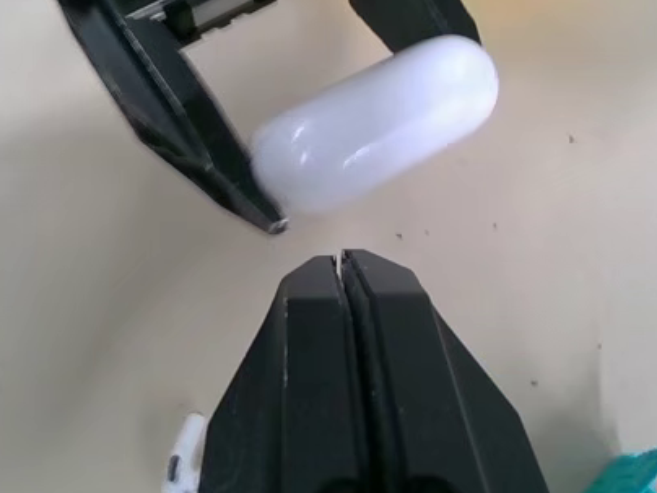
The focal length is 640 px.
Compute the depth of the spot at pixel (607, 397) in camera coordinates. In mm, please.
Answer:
Maybe 241 mm.
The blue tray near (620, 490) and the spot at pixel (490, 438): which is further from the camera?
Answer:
The blue tray near (620, 490) is more distant.
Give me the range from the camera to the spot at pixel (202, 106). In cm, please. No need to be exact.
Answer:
13 cm.
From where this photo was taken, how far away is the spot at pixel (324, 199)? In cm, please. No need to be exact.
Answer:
The depth is 13 cm.
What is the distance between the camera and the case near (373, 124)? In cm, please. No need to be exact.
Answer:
The camera is 12 cm from the case near (373, 124).
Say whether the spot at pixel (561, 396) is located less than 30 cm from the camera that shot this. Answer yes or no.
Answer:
Yes.
